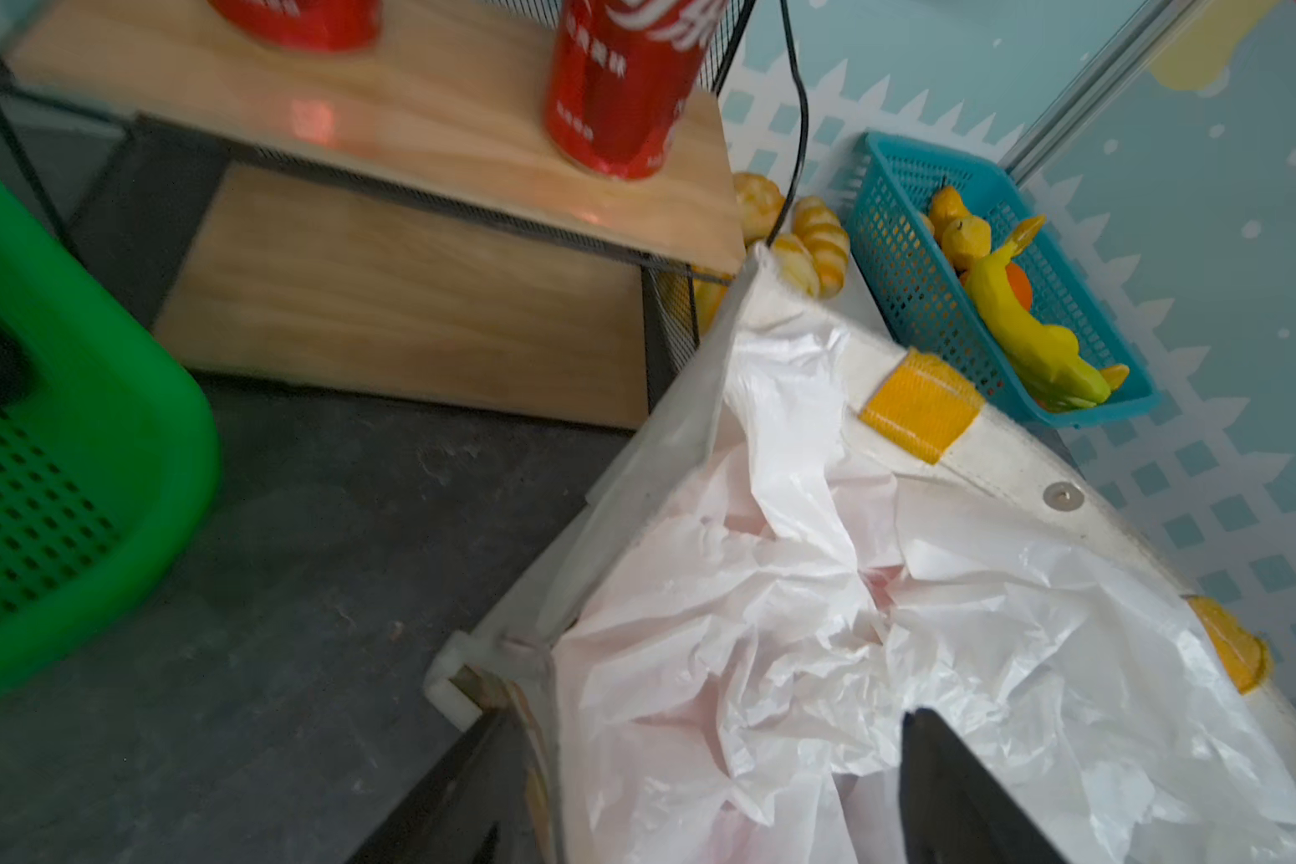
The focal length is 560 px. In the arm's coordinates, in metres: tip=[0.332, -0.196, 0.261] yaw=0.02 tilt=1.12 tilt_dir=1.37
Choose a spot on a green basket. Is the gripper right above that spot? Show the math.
Green basket: pixel (52, 497)
Spot straight below the gripper: (492, 811)
Offset right in the image ~ -0.224 m
Offset up in the image ~ 0.116 m
Image right, in the arm's axes = (cos(yaw), sin(yaw)) = (cos(0.02), sin(0.02)) = (1.000, 0.020)
Image up, in the arm's axes = (-sin(yaw), cos(yaw)) = (-0.020, 1.000)
Move = offset right * image right + offset up * image up = -0.224 * (1.000, 0.020) + 0.116 * (-0.020, 1.000) = (-0.226, 0.112) m
Goal = tip + move = (0.332, -0.196) + (-0.226, 0.112) = (0.106, -0.084) m
Length of the move = sqrt((-0.226)**2 + 0.112**2) = 0.252 m
Lined up (within 0.02 m)? 0.252 >= 0.02, so no
